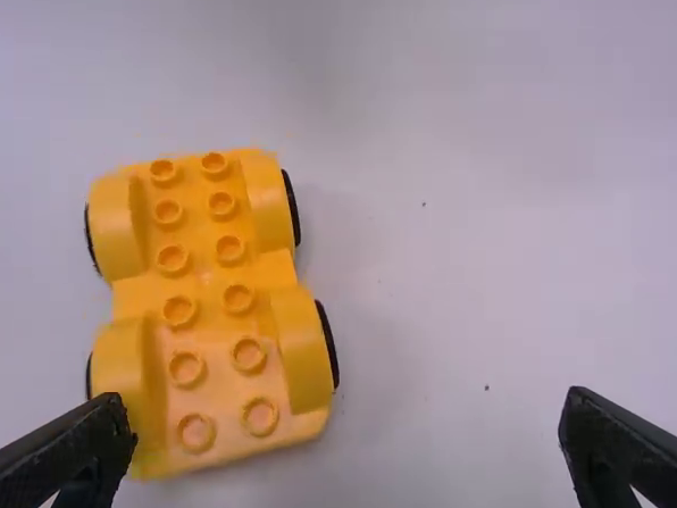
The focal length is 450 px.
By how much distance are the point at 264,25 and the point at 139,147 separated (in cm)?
9.3

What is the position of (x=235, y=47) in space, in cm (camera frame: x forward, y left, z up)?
(20.9, 4.8, 9.8)

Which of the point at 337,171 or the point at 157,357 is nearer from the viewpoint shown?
the point at 157,357

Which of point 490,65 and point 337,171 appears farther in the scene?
point 490,65

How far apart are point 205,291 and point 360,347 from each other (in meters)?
0.05

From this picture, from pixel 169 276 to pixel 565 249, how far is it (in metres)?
0.14

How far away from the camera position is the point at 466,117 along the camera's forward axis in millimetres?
200

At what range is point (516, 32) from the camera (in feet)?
0.77

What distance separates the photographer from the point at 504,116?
0.20 meters

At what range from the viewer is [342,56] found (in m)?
0.21

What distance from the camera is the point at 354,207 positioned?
0.560 ft

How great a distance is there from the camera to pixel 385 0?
9.35 inches

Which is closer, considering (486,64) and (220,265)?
(220,265)

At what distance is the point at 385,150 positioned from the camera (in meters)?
0.19

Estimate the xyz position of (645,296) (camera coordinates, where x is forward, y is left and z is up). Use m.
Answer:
(0.163, -0.114, -0.016)

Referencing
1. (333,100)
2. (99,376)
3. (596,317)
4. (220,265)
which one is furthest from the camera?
(333,100)

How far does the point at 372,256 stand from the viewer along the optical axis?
161mm

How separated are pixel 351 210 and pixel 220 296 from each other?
0.220 feet

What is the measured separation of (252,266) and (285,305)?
0.02 meters

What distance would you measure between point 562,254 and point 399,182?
6.9 cm

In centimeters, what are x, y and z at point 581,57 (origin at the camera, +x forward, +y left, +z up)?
(23.0, -12.7, 10.3)

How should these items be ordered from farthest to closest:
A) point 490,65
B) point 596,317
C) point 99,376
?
1. point 490,65
2. point 596,317
3. point 99,376

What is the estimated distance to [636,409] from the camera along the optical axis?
0.14 metres
